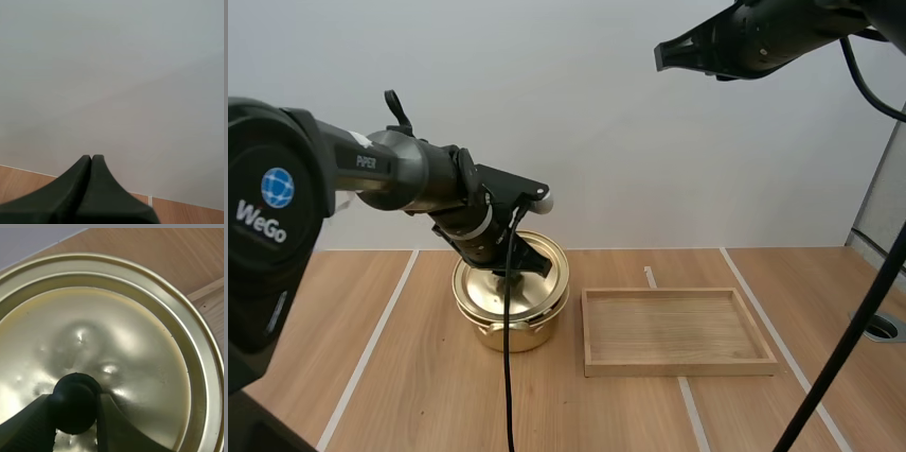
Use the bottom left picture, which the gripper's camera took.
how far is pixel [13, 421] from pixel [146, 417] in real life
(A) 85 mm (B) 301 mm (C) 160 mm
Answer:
(A) 85 mm
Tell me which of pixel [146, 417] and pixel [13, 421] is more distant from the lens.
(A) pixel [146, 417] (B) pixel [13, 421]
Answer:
(A) pixel [146, 417]
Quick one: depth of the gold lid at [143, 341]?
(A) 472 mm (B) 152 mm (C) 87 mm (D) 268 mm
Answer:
(B) 152 mm
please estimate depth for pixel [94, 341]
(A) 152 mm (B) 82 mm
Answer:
(A) 152 mm
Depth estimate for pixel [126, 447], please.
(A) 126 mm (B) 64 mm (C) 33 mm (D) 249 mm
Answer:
(B) 64 mm
